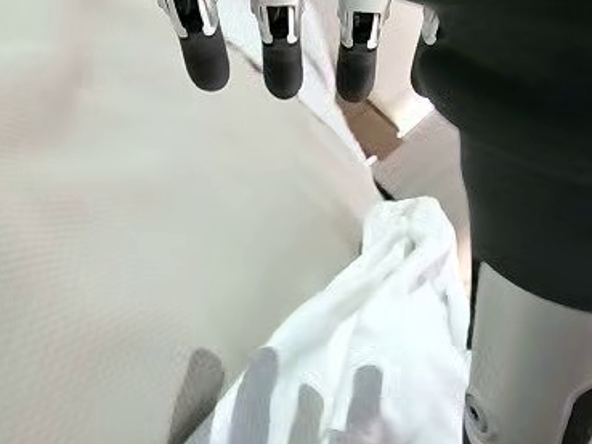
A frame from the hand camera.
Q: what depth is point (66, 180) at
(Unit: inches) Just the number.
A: 7.9
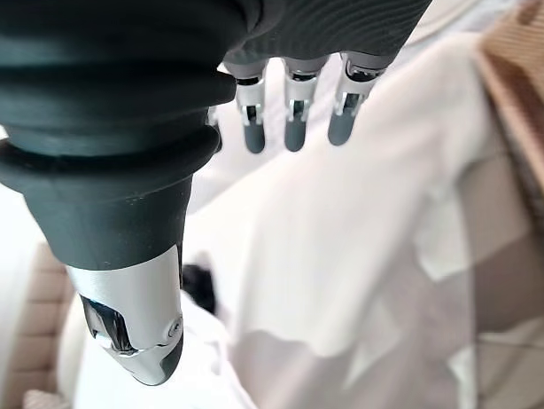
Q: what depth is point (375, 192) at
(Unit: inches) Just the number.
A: 13.8
